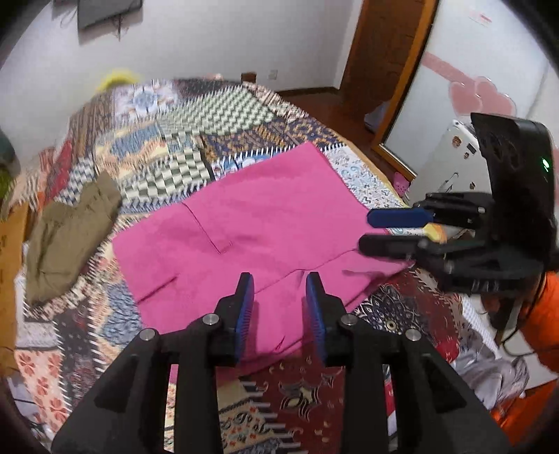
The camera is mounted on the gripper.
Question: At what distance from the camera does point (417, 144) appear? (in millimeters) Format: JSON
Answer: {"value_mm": 1089}

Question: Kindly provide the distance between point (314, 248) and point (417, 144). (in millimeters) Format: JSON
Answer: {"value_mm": 1308}

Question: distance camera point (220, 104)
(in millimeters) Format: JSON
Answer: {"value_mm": 478}

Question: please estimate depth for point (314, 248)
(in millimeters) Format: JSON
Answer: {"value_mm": 230}

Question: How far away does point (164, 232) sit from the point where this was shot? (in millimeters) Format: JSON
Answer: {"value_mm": 195}

